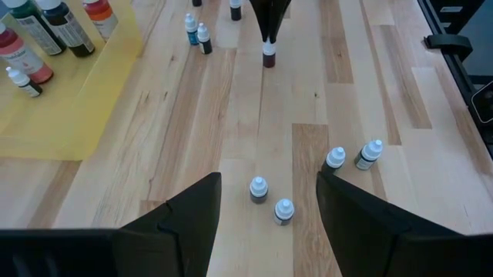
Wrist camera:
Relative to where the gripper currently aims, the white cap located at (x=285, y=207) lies 24 mm to the right and 81 mm down.
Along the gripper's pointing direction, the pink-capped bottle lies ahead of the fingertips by 262 mm.
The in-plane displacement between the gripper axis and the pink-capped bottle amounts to 327 mm to the left and 52 mm up.
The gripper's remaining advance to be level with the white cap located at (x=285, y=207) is 99 mm.
